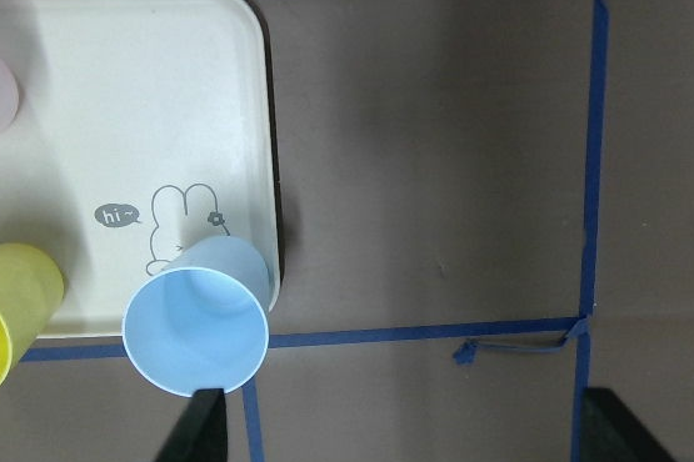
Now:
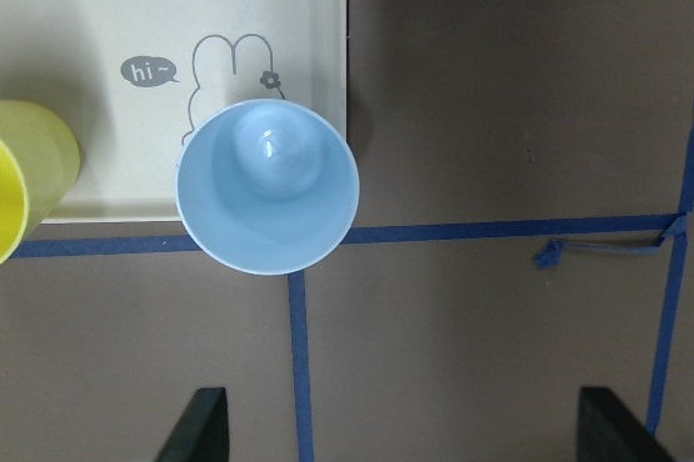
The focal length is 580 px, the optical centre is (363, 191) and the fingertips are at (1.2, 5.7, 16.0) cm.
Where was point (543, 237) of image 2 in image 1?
[459, 339]
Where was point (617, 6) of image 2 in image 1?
[507, 149]
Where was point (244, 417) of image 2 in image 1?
out of view
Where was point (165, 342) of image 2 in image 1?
[140, 431]
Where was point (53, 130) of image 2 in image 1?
[38, 270]
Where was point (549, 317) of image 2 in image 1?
[470, 407]
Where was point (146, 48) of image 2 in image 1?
[114, 197]
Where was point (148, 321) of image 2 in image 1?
[125, 413]
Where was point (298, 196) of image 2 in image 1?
[241, 313]
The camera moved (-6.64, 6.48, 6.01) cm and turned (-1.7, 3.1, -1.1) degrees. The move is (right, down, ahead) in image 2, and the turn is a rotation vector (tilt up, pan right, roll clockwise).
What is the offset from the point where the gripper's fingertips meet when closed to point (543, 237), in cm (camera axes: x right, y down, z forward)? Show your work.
Same point in image 1: (459, 339)
Lens distortion: small
With the camera's turn undone = (459, 339) rotated by (1.7, -3.1, 1.1) degrees = (424, 321)
Parallax in x = 424 − 543 = -119 px
Pixels from centre = 424 − 363 = 61 px
Depth = (focal length × move right − pixels from centre × move ahead) ÷ parallax = (580 × (-6.64) − 61 × 6.01) ÷ (-119) = (-3851.2 − 366.61) ÷ (-119) = -4217.81 ÷ (-119) = 35.4 cm
Right of the camera = (x − centre x) × depth ÷ focal length = (543 − 363) × 35.4 ÷ 580 = 11.0 cm
Down from the camera = (y − centre y) × depth ÷ focal length = (237 − 191) × 35.4 ÷ 580 = 2.8 cm
From the fingertips = (right, down, depth) − fingertips = (11.0, 2.8, 35.4) − (1.2, 5.7, 16.0) = (9.8, -2.9, 19.4) cm
Between the fingers? no
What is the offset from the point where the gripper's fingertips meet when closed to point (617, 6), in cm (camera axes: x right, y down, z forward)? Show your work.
Same point in image 1: (507, 149)
Lens distortion: small
With the camera's turn undone = (507, 149) rotated by (1.7, -3.1, 1.1) degrees = (475, 135)
Parallax in x = 475 − 617 = -142 px
Pixels from centre = 475 − 363 = 112 px
Depth = (focal length × move right − pixels from centre × move ahead) ÷ parallax = (580 × (-6.64) − 112 × 6.01) ÷ (-142) = (-3851.2 − 673.12) ÷ (-142) = -4524.32 ÷ (-142) = 31.9 cm
Right of the camera = (x − centre x) × depth ÷ focal length = (617 − 363) × 31.9 ÷ 580 = 14.0 cm
Down from the camera = (y − centre y) × depth ÷ focal length = (6 − 191) × 31.9 ÷ 580 = -10.2 cm
From the fingertips = (right, down, depth) − fingertips = (14.0, -10.2, 31.9) − (1.2, 5.7, 16.0) = (12.8, -15.9, 15.9) cm
Between the fingers? no
